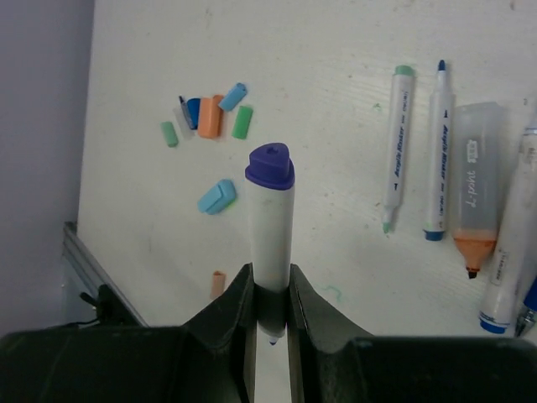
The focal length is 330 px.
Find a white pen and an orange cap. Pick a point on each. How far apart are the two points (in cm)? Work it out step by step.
White pen: at (404, 77), depth ≈ 21.1 cm
Orange cap: at (210, 121), depth ≈ 32.8 cm
Gap across the image ≈ 14.8 cm
Depth gap = 32.8 - 21.1 = 11.7 cm
Total distance = sqrt(gap across the image^2 + depth gap^2) = sqrt(14.8^2 + 11.7^2) = 18.9 cm
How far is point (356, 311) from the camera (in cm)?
25.7
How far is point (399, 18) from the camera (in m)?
0.218
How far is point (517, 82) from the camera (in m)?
0.180
